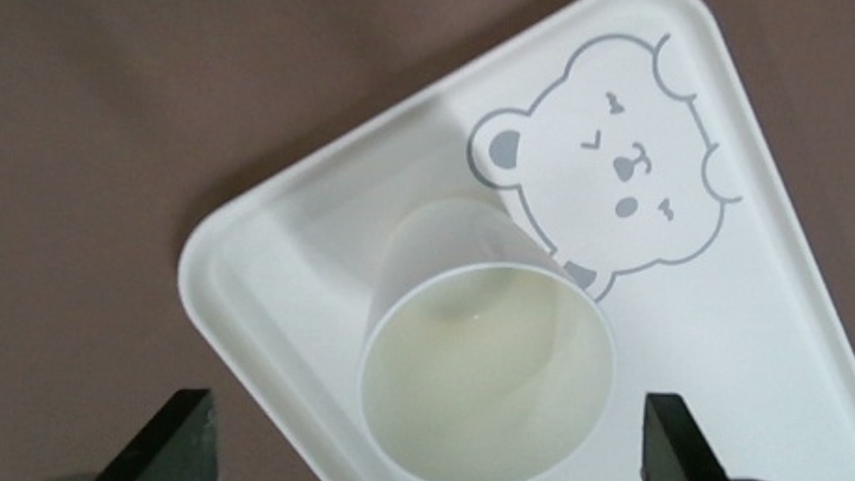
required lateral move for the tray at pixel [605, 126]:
right
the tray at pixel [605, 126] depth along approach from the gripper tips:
12.0 centimetres
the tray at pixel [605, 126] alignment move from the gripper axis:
right by 6.0 centimetres / up by 6.4 centimetres
